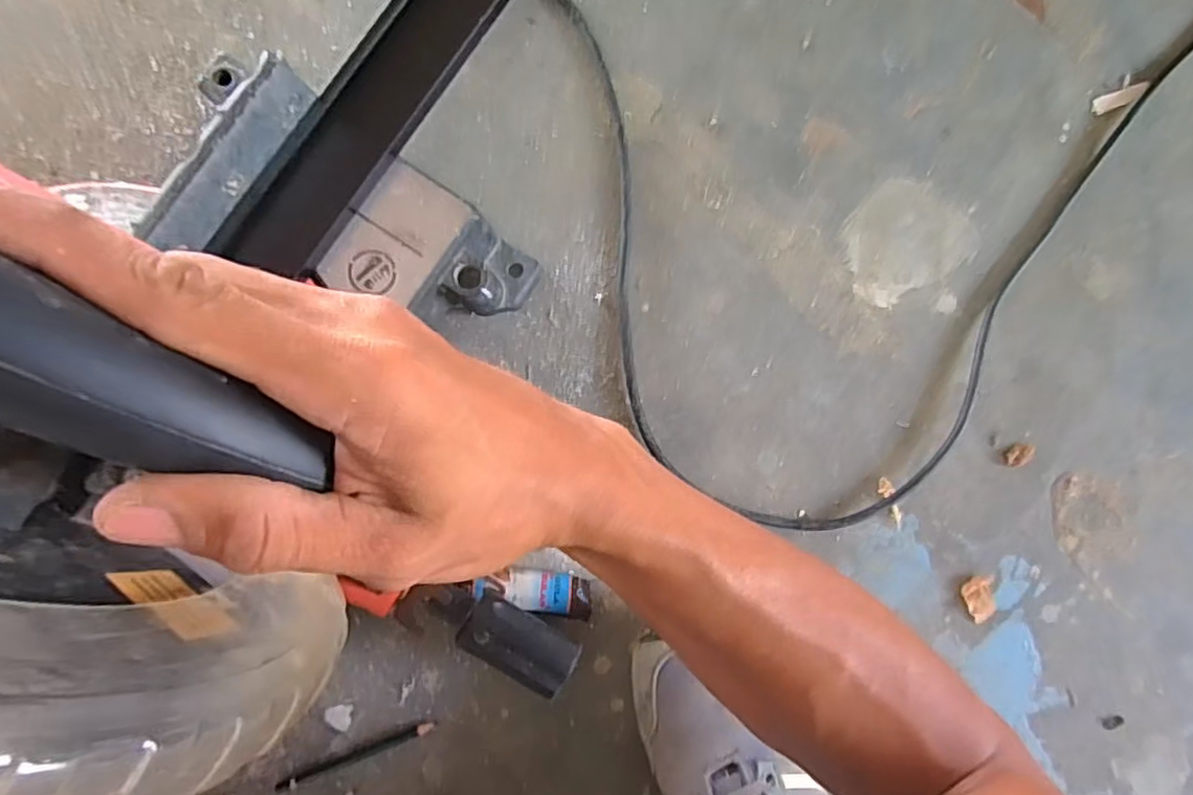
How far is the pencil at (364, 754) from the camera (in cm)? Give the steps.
Opposite edges: (274, 789), (434, 723)
True span across the line of sight ≈ 11.9 cm
Span in pixels = √((434 − 274)² + (789 − 723)²) = 173 px
Focal length ≈ 650 px
Depth = focal length × true span / span in pixels = 650 × 11.9 / 173 = 44.7 cm
